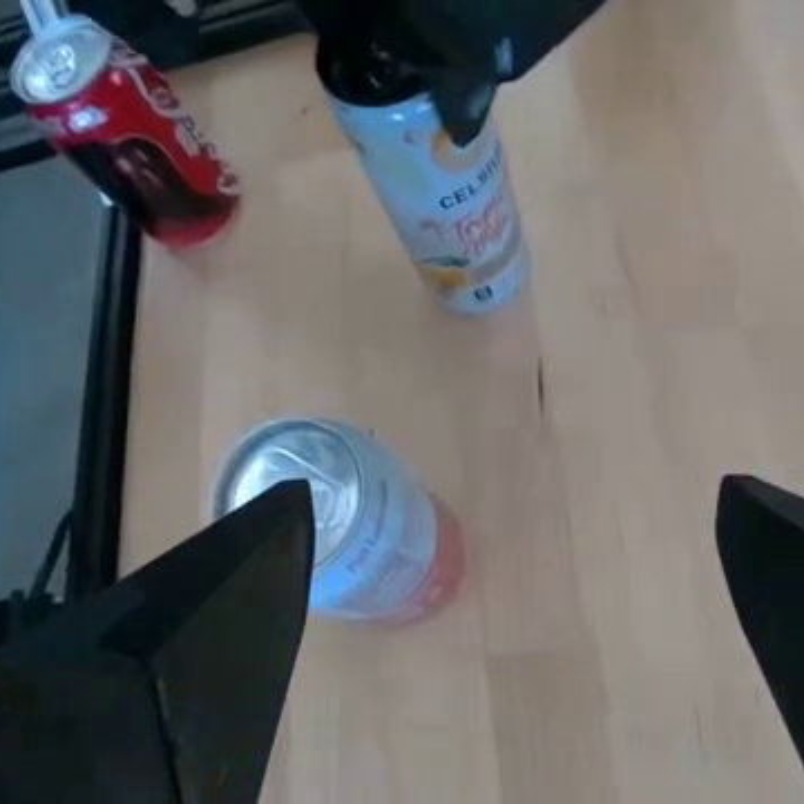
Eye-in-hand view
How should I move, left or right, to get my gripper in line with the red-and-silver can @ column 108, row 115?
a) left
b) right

a

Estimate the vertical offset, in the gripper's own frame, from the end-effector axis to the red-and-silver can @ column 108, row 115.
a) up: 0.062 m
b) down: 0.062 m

a

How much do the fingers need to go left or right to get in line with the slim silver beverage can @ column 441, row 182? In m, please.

Left: 0.013 m

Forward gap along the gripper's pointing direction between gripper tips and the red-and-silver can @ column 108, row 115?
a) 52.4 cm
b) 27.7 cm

b

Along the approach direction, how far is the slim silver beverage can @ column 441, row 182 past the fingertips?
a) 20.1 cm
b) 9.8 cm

a

